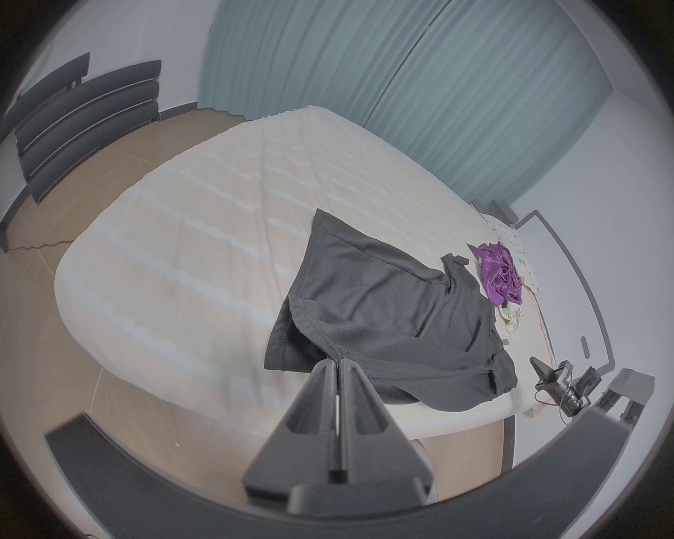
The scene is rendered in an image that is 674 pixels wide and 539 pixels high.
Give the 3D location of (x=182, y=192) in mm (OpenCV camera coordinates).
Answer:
(-238, -120, 217)

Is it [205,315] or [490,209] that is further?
[490,209]

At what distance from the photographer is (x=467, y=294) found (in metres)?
0.411

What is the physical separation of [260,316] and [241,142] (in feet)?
1.351

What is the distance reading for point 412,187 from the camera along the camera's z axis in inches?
27.32

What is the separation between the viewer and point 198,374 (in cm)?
13.4

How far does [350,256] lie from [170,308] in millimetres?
250

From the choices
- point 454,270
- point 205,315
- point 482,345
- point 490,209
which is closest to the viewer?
point 205,315

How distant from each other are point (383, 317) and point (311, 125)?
0.775 m

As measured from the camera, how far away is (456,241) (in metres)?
0.604

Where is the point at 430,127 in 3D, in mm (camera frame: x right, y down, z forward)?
(764, -1148, 1141)

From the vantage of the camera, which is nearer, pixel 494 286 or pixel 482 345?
pixel 482 345

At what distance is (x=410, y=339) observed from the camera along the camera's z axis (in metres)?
0.248

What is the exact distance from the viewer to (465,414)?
0.236 metres

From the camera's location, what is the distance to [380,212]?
0.433 meters

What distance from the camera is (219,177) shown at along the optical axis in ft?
0.878

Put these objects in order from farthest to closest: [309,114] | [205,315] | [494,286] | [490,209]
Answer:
1. [490,209]
2. [309,114]
3. [494,286]
4. [205,315]

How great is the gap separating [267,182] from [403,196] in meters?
0.454

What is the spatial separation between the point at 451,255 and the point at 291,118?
75.1 cm

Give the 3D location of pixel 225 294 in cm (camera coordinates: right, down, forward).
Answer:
(-12.4, 2.8, 18.6)

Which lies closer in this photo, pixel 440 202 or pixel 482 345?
pixel 482 345

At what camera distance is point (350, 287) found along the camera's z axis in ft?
0.847

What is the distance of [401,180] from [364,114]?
99.6 cm
